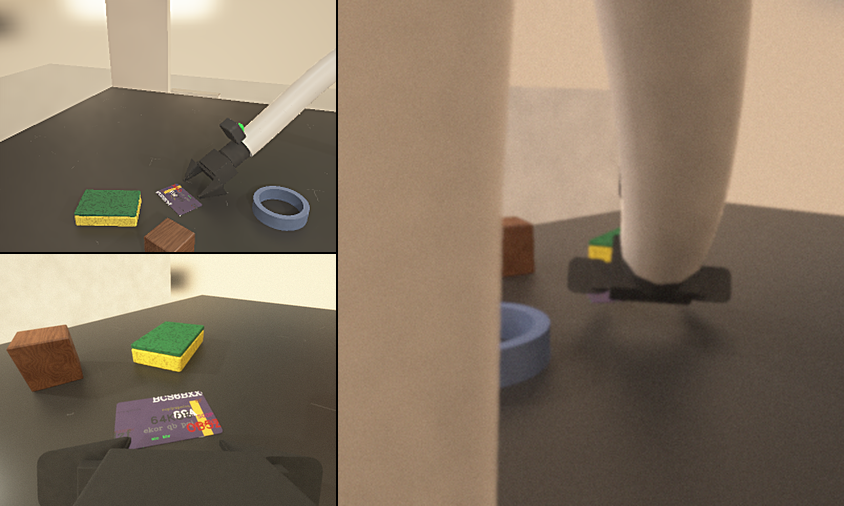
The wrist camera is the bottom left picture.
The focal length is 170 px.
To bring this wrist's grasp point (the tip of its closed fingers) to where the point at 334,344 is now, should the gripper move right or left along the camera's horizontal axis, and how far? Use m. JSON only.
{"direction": "right", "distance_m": 0.251}

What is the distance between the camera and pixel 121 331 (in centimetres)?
34.1

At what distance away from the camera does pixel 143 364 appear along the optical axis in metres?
0.230

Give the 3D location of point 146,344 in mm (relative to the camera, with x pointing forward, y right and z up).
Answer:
(217, -27, 45)

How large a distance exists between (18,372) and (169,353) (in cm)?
19.7

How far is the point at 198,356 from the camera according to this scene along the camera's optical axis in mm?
246

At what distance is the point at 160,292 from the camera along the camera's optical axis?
73.2 cm

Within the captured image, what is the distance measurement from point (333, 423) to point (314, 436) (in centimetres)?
2.6

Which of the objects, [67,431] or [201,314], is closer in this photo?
[67,431]

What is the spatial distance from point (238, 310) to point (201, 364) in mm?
306

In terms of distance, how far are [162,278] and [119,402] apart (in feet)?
2.309

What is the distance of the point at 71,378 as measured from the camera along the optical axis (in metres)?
0.198

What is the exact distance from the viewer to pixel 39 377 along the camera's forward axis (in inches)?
7.14

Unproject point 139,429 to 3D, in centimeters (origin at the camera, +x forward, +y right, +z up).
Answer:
(14.1, -2.4, -4.1)

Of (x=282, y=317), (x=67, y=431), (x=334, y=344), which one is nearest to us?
(x=67, y=431)

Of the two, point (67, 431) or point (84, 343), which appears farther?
point (84, 343)

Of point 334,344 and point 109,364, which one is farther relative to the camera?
point 334,344

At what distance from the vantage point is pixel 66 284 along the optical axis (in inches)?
19.05

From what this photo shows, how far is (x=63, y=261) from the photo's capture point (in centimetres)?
46.0

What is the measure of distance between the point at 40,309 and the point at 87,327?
21.4 centimetres

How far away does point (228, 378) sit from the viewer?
19.8cm

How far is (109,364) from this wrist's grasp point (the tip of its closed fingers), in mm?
151

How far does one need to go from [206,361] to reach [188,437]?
12.5cm

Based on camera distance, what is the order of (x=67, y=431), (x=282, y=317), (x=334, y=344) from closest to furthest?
(x=67, y=431), (x=334, y=344), (x=282, y=317)

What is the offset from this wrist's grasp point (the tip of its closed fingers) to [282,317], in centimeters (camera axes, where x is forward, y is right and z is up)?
(26.5, 25.3, 18.4)

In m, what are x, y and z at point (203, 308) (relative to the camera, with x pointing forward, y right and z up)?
(0.475, 0.098, 0.196)
